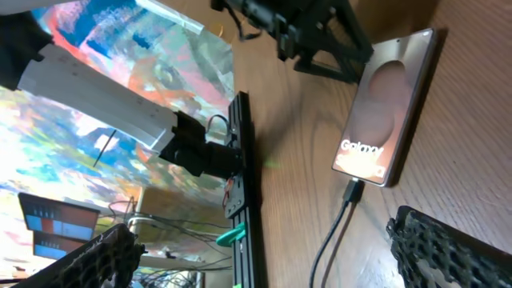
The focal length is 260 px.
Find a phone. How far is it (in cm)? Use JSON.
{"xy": [385, 105], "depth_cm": 27.4}
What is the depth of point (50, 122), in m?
1.184
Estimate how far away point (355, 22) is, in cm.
26.3
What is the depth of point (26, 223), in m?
1.519
